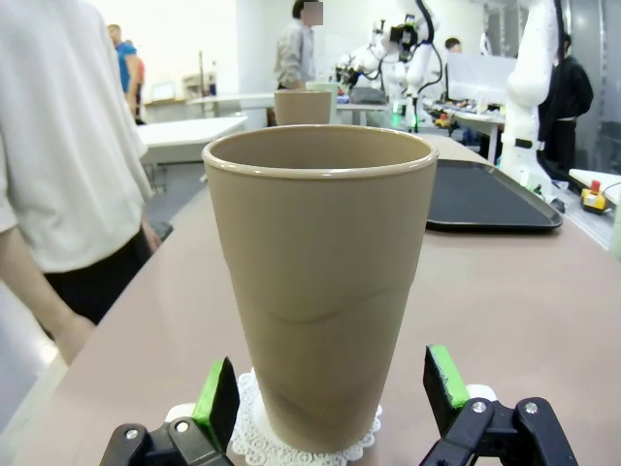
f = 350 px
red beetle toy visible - No.
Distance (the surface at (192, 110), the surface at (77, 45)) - 3.81m.
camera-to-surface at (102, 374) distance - 0.22m.
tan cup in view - Yes.
